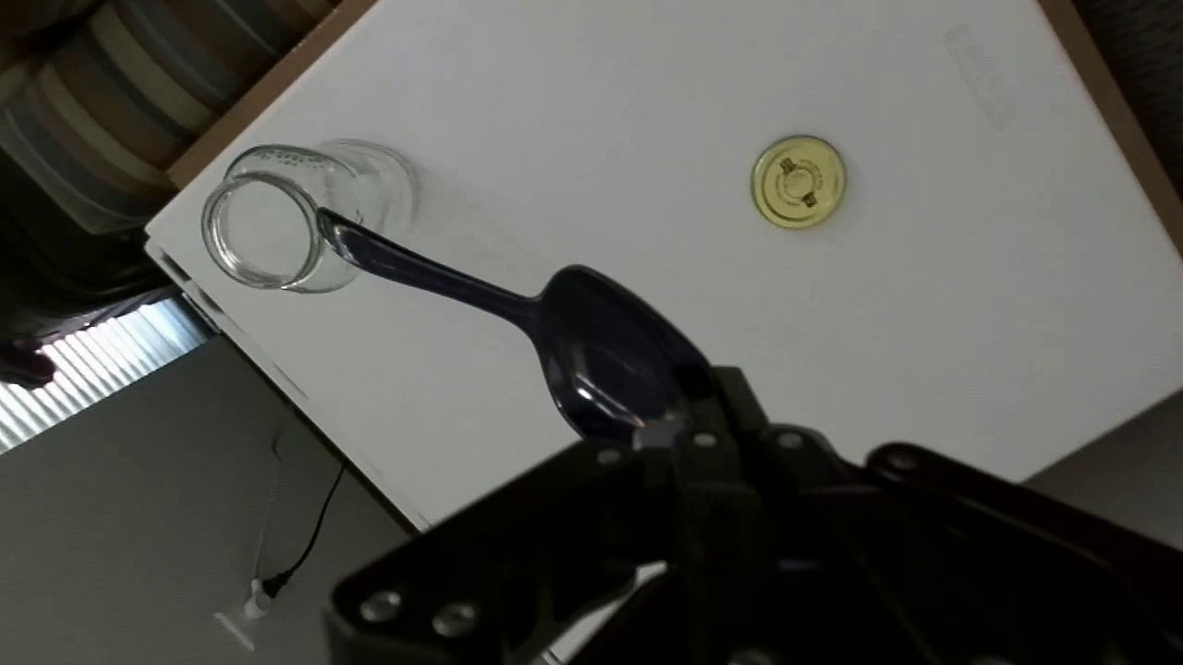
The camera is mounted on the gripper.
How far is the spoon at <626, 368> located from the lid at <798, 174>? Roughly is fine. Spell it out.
three hundred seventy-one millimetres

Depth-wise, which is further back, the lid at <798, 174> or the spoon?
the lid

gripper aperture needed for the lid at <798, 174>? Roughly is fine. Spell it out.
sixty-six millimetres

